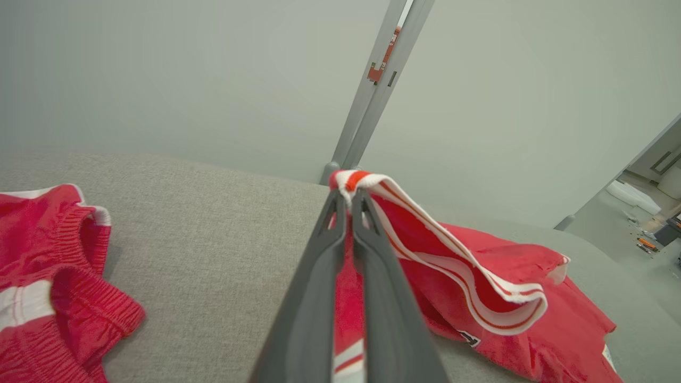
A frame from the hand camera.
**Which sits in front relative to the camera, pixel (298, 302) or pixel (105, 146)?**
pixel (298, 302)

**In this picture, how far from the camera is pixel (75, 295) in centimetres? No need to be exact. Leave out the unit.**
15

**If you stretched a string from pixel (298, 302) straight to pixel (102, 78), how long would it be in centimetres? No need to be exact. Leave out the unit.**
68

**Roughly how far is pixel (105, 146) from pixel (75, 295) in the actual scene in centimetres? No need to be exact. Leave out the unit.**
59

